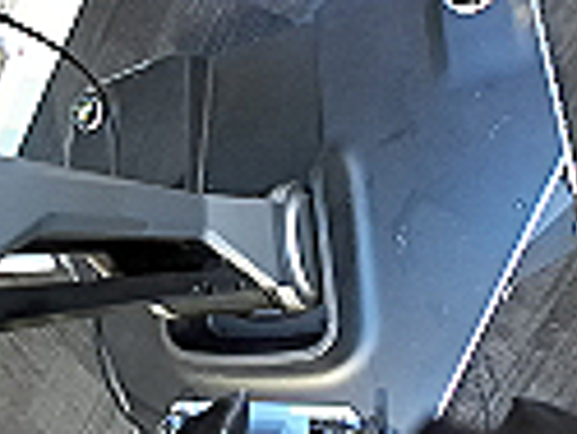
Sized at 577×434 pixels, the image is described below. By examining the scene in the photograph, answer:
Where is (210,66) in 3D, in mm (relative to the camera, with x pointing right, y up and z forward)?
(-102, 196, 533)

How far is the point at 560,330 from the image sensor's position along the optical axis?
629 millimetres

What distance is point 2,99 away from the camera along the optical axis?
1.067 m

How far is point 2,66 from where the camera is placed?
1042mm

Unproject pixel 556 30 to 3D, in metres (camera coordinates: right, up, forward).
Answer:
(0.443, 0.310, 0.645)

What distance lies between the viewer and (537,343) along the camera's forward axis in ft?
2.100

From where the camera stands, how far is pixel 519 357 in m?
0.648

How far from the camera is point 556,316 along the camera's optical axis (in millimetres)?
632

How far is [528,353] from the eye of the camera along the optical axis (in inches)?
25.33

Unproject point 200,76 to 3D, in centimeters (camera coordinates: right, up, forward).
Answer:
(-11.3, 18.3, 52.9)

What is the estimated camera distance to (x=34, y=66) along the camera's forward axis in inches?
42.33

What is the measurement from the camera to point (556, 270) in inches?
24.75
